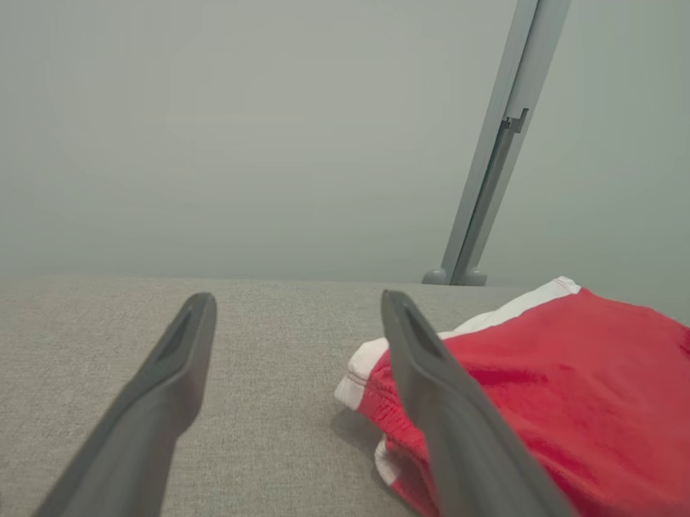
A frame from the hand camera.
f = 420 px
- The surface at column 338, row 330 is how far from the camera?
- 30.4 centimetres.
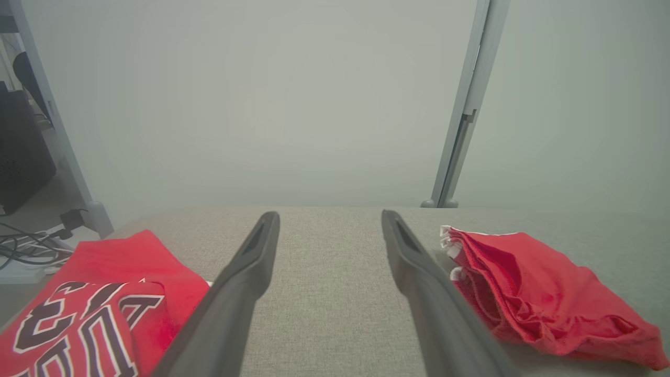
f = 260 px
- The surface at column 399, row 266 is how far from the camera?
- 8.1 centimetres.
